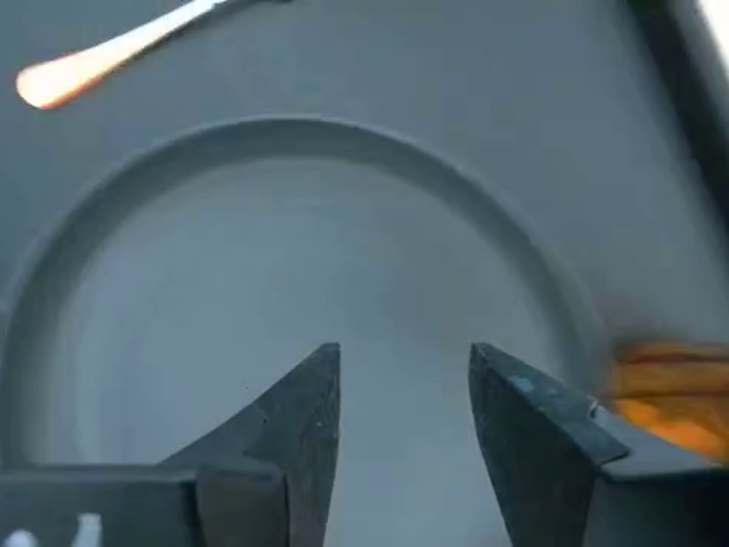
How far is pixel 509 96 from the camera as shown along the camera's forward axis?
0.214 metres

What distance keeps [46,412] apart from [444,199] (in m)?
0.211

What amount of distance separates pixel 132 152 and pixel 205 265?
0.206 feet

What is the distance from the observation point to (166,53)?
225 millimetres

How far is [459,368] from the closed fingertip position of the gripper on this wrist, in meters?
0.118

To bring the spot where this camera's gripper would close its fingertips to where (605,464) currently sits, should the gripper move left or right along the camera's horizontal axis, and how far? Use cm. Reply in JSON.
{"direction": "right", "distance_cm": 1.8}

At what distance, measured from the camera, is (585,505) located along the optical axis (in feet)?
0.196

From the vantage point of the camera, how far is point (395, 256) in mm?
221

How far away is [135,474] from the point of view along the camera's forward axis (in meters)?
0.036

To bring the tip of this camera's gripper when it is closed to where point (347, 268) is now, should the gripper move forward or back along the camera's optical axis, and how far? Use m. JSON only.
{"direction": "forward", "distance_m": 0.114}

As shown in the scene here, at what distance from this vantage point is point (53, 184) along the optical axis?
232mm

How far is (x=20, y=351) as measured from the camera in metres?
0.229

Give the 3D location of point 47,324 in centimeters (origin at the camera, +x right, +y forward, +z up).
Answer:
(-15.0, 23.1, -2.4)

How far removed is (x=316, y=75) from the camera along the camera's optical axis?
22.0 cm

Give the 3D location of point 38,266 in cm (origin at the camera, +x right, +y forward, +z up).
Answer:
(-15.5, 23.2, 0.3)

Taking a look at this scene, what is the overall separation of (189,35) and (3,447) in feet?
0.684

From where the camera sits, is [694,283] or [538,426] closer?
[538,426]

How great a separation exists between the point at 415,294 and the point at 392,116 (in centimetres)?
8.0

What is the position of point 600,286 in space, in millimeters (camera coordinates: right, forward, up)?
(104, 215, -6)

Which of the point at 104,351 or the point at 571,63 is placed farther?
the point at 104,351

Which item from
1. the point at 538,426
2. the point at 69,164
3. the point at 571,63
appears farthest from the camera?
the point at 69,164

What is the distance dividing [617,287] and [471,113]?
0.100 metres

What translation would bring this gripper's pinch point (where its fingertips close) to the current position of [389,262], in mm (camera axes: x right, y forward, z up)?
(0, 112, 24)

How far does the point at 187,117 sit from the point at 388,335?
5.35 inches

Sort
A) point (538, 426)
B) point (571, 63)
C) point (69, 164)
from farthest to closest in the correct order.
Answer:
point (69, 164) > point (571, 63) > point (538, 426)

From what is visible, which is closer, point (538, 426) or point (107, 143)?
point (538, 426)

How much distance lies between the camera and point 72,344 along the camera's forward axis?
233 mm
